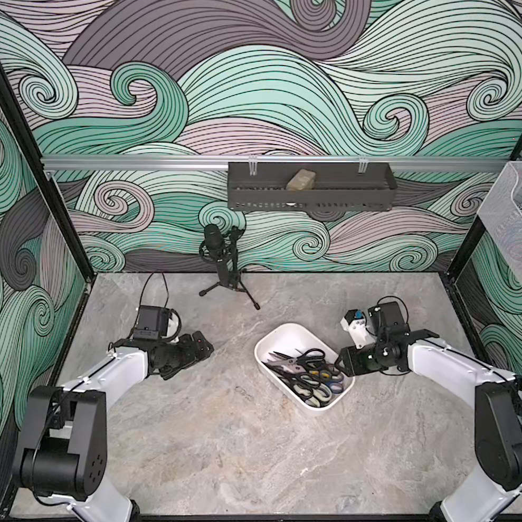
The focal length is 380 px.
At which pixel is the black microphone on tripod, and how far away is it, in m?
(220, 244), 0.982 m
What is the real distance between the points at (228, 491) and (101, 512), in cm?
32.1
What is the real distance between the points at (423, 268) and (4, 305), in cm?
120.4
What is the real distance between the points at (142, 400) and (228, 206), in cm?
52.4
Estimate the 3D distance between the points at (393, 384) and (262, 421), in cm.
35.0
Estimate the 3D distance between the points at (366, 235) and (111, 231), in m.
0.775
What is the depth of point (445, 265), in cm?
126.6
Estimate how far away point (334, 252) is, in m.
1.223
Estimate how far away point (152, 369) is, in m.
0.703
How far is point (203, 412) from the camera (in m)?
0.935
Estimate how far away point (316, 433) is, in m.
0.900
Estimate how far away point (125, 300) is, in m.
1.168
